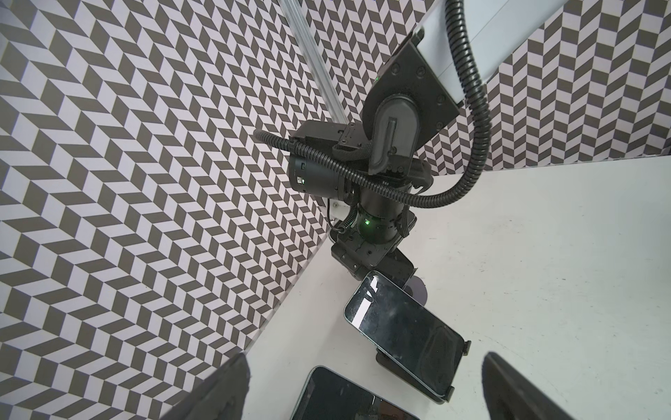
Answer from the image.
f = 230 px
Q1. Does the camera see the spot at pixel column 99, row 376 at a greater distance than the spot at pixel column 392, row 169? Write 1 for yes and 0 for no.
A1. 1

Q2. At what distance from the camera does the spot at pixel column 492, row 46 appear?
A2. 14.5 centimetres

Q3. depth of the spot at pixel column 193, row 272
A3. 45.4 centimetres

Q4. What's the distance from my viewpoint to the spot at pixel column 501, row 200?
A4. 49.6 centimetres

